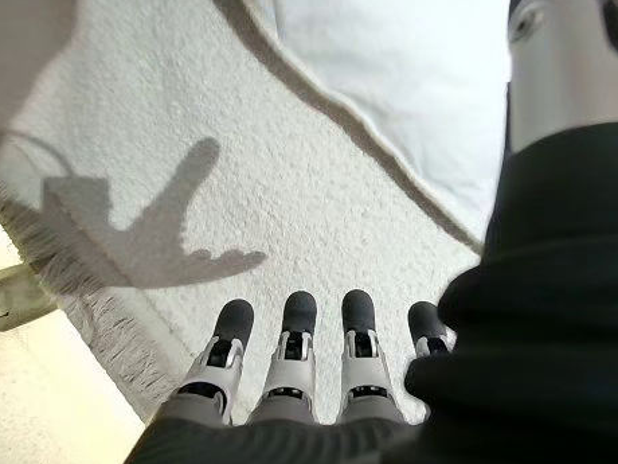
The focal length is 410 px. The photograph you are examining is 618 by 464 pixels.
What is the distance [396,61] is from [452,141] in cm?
6.5

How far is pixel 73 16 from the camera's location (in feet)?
0.883

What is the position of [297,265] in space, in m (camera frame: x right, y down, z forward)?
(-0.008, 0.023, 0.287)

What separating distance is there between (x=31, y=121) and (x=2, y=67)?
0.130ft

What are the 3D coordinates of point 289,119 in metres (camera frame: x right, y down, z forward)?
(-0.013, -0.076, 0.271)

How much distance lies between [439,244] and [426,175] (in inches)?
1.90

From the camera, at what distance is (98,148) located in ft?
0.920

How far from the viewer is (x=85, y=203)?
0.288 meters

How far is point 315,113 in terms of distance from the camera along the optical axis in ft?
0.884

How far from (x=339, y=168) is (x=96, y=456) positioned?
453 millimetres

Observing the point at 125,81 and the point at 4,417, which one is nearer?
the point at 125,81

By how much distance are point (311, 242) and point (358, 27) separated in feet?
0.475

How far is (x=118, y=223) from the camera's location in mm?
287

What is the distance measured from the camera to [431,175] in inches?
10.79

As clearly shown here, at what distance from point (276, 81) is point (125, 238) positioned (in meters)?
0.149

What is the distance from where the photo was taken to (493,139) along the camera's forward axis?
0.276 metres

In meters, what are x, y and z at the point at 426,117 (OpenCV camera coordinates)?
(0.078, -0.077, 0.269)

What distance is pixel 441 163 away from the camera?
27.3 centimetres

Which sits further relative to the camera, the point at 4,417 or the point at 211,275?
the point at 4,417

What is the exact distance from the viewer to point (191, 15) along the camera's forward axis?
0.262 metres
